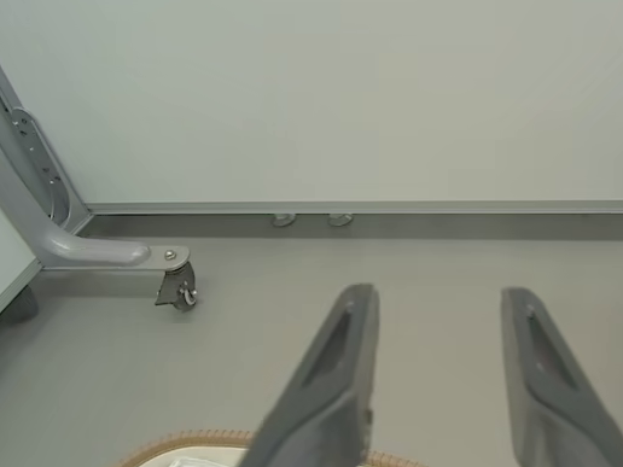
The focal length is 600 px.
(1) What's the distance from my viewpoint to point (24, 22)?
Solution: approx. 80.9 cm
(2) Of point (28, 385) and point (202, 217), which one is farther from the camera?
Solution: point (202, 217)
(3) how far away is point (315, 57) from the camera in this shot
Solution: approx. 71.2 cm
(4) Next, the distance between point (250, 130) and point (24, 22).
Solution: approx. 30.3 cm
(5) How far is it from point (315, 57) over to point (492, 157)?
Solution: approx. 24.3 cm
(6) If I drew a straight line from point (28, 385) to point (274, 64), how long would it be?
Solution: approx. 50.7 cm
